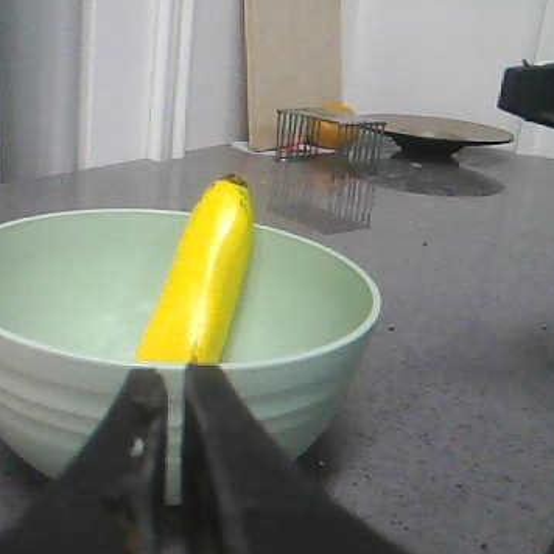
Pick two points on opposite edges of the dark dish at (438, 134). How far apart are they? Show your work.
True size ~ 7.6 cm
Opposite edges: (434, 161), (438, 117)
Apparent size = sqrt((438 - 434)**2 + (161 - 117)**2) = 44 px
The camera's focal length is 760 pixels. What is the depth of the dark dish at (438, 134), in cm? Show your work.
Depth = focal length * true size / apparent size = 760 * 7.6 / 44 = 131.3 cm
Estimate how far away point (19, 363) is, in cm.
28.0
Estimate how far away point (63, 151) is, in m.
0.923
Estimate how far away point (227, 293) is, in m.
0.385
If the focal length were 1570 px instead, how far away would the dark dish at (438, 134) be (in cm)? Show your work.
Depth = focal length * true size / apparent size = 1570 * 7.6 / 44 = 271.2 cm
